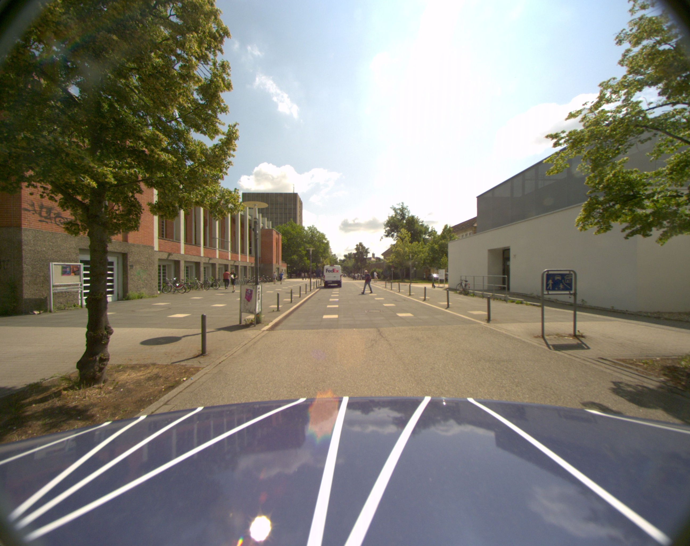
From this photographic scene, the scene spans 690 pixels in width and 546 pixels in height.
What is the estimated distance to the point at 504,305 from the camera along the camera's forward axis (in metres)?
11.7

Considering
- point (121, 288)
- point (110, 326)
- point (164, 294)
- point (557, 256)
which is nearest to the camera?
point (110, 326)

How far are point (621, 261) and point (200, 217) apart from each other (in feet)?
44.3

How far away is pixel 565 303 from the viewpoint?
36.6 feet

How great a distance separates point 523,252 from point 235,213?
15.4 metres

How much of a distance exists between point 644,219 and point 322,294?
1691 centimetres

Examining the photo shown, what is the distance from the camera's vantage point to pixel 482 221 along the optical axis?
67.4 ft

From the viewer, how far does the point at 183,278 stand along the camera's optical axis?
67.5 feet

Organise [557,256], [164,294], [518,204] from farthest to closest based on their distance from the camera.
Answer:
[164,294]
[518,204]
[557,256]

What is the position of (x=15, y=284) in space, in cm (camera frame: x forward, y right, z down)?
(855, -1170, 29)

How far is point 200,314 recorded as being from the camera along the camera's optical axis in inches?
393

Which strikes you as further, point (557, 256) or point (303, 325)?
point (557, 256)

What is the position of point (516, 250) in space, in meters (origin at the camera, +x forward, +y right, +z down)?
(14.32, 10.06, -1.49)

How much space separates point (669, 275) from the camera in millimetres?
8523

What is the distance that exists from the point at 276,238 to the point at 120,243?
1576 inches

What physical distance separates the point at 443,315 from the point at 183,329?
9058 millimetres

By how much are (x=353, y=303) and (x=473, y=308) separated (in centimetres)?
600

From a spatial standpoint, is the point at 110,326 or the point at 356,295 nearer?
the point at 110,326

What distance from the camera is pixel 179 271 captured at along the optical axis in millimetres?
20191

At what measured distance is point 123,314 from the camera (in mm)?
9552

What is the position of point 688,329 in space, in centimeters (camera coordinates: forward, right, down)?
(662, 934, 146)

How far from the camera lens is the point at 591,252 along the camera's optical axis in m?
10.0
